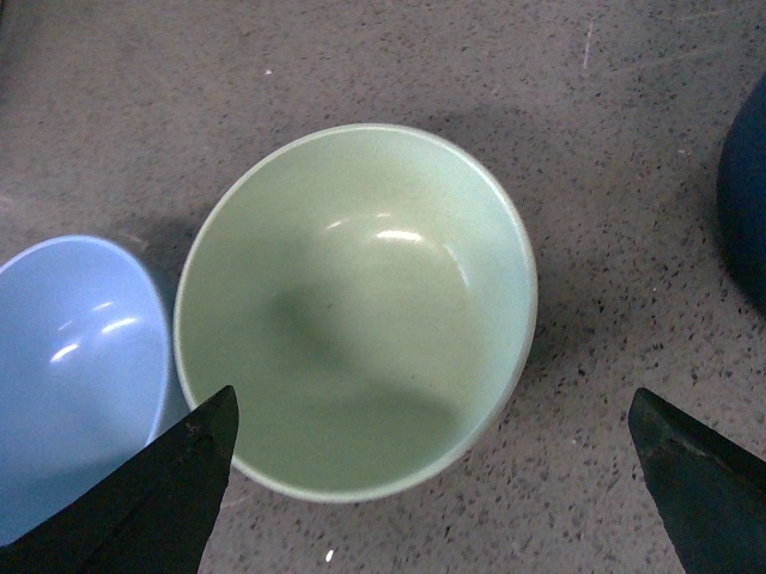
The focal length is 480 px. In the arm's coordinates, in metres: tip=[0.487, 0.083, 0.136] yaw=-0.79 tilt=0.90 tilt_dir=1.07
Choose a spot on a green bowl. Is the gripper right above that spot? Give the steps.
Green bowl: at (357, 289)
Going straight down, the gripper lands at: (464, 416)
Error right in the image ≈ -0.055 m
Error up in the image ≈ 0.061 m
Image right, in the arm's axes = (cos(yaw), sin(yaw)) = (cos(-0.79), sin(-0.79)) = (0.704, -0.710)
Image up, in the arm's axes = (-sin(yaw), cos(yaw)) = (0.710, 0.704)
Move = error right × image right + error up × image up = -0.055 × (0.704, -0.710) + 0.061 × (0.710, 0.704) = (0.005, 0.082) m
New position = tip + move = (0.487, 0.083) + (0.005, 0.082) = (0.492, 0.165) m
Length of the move = √(0.005² + 0.082²) = 0.082 m
Lined up (within 0.02 m)? 0.082 ≥ 0.02, so no
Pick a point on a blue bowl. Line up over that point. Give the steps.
Blue bowl: at (89, 383)
Going straight down, the gripper lands at: (464, 416)
Error right in the image ≈ -0.204 m
Error up in the image ≈ 0.021 m
Image right, in the arm's axes = (cos(yaw), sin(yaw)) = (cos(-0.79), sin(-0.79)) = (0.704, -0.710)
Image up, in the arm's axes = (-sin(yaw), cos(yaw)) = (0.710, 0.704)
Move = error right × image right + error up × image up = -0.204 × (0.704, -0.710) + 0.021 × (0.710, 0.704) = (-0.129, 0.160) m
New position = tip + move = (0.487, 0.083) + (-0.129, 0.160) = (0.358, 0.243) m
Length of the move = √((-0.129)² + 0.160²) = 0.206 m
Lined up to begin with (within 0.02 m)? 0.206 ≥ 0.02, so no
